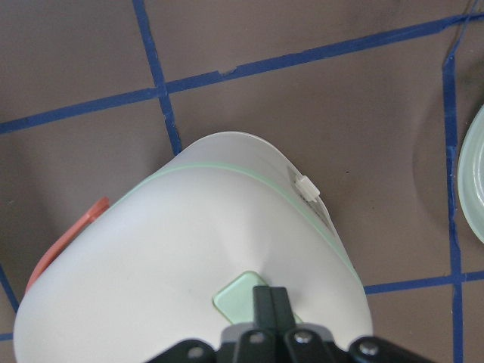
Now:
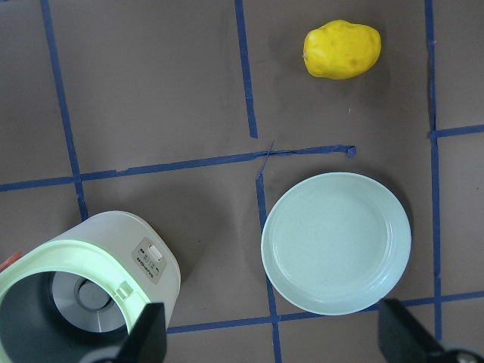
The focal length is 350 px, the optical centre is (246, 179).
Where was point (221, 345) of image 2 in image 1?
[376, 316]
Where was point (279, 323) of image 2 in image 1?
[464, 284]
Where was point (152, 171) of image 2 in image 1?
[274, 67]
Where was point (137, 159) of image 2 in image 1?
[250, 49]
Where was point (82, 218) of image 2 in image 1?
[173, 150]
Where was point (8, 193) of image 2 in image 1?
[68, 121]
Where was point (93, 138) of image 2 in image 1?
[181, 21]
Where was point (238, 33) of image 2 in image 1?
out of view
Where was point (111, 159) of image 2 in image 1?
[211, 55]
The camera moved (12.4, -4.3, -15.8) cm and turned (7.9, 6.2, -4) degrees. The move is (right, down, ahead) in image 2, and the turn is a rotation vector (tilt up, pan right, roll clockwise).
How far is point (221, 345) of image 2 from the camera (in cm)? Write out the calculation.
Match in image 1: (376, 316)
Lens distortion: small
Without the rotation = (376, 316) rotated by (-7.9, -6.2, 4) degrees = (330, 377)
Disparity in x = 330 - 221 = 109 px
Pixels from centre = 330 - 246 = 84 px
Depth = (focal length * move right - pixels from centre * move ahead) / disparity = (350 * 12.4 - 84 * (-15.8)) / 109 = (4340 - (-1327.2)) / 109 = 5667.2 / 109 = 52.0 cm
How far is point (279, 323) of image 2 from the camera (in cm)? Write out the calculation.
Match in image 1: (464, 284)
Lens distortion: small
Without the rotation = (464, 284) rotated by (-7.9, -6.2, 4) degrees = (415, 345)
Disparity in x = 415 - 279 = 136 px
Pixels from centre = 415 - 246 = 169 px
Depth = (focal length * move right - pixels from centre * move ahead) / disparity = (350 * 12.4 - 169 * (-15.8)) / 136 = (4340 - (-2670.2)) / 136 = 7010.2 / 136 = 51.5 cm
